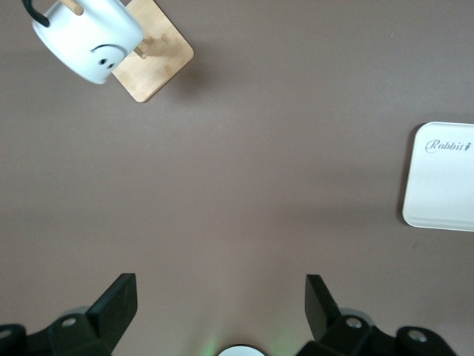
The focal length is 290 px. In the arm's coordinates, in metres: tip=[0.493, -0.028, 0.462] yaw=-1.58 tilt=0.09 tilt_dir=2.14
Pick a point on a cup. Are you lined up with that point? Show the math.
Cup: pixel (85, 38)
Spot straight below the gripper: (250, 180)
Offset right in the image: about -0.169 m
Offset up in the image: about 0.199 m
Image right, in the arm's axes = (cos(yaw), sin(yaw)) = (cos(-1.58), sin(-1.58)) = (-0.009, -1.000)
Image up, in the arm's axes = (-sin(yaw), cos(yaw)) = (1.000, -0.009)
Move = offset right * image right + offset up * image up = -0.169 * (-0.009, -1.000) + 0.199 * (1.000, -0.009) = (0.201, 0.167) m
Goal = tip + move = (0.493, -0.028) + (0.201, 0.167) = (0.694, 0.139) m
Distance to move = sqrt(0.201^2 + 0.167^2) = 0.261 m
Lined up (within 0.02 m)? 0.261 >= 0.02, so no
